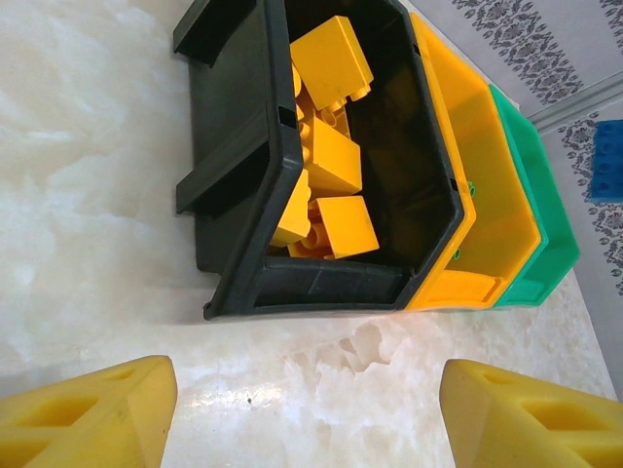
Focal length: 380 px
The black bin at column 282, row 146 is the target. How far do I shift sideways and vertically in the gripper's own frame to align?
The gripper should go 0.8 cm to the left and 4.5 cm up.
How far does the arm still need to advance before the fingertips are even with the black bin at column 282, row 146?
Roughly 4.9 cm ahead of the tips.
